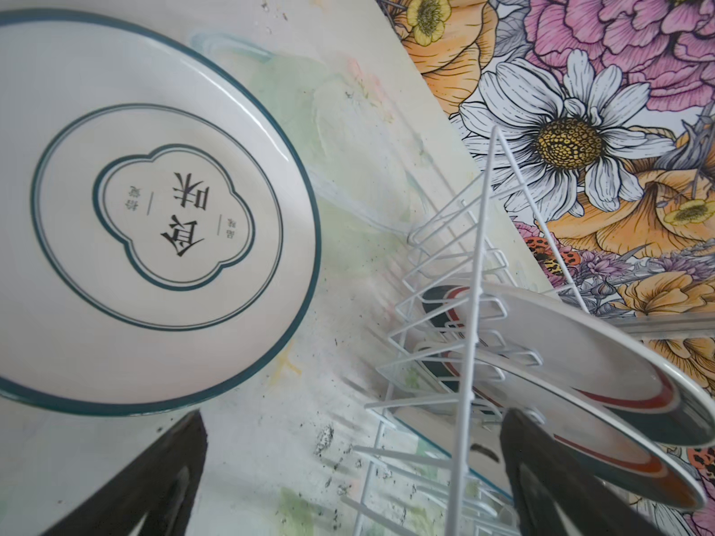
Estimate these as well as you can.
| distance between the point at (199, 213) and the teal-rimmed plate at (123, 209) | 3.5 cm. |
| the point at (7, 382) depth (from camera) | 10.1 cm. |
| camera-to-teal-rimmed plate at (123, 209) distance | 14.5 cm. |
